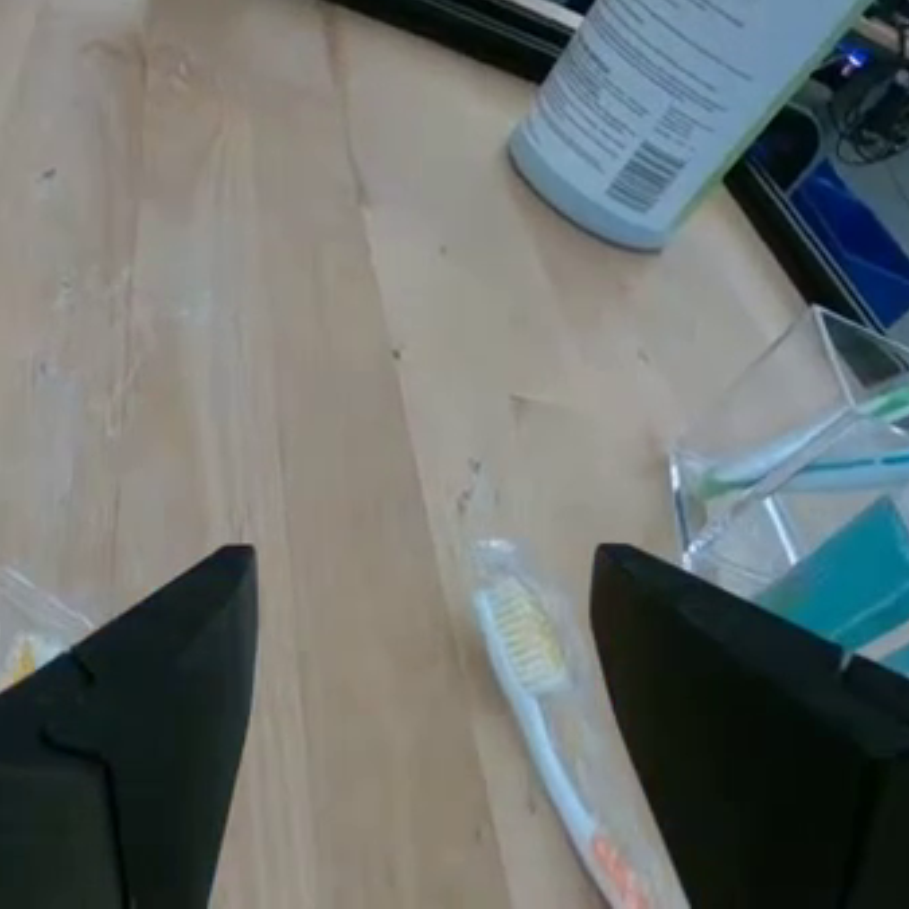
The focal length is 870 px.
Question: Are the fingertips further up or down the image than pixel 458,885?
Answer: Up.

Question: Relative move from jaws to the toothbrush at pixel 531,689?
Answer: Right by 4.1 cm / down by 9.4 cm / forward by 10.1 cm.

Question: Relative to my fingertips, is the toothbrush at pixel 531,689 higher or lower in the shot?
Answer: Lower.

